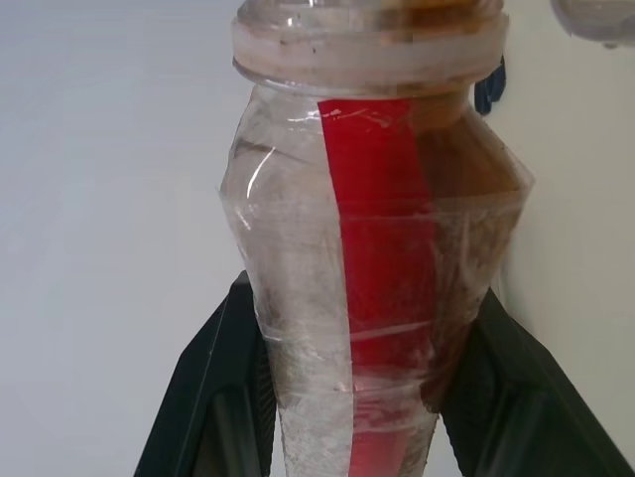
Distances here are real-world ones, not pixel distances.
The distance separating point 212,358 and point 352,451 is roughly 4cm.
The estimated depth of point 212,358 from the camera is 6cm.
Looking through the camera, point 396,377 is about 7cm away.
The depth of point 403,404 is 7cm.
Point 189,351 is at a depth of 7cm.
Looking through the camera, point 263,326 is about 7cm away.
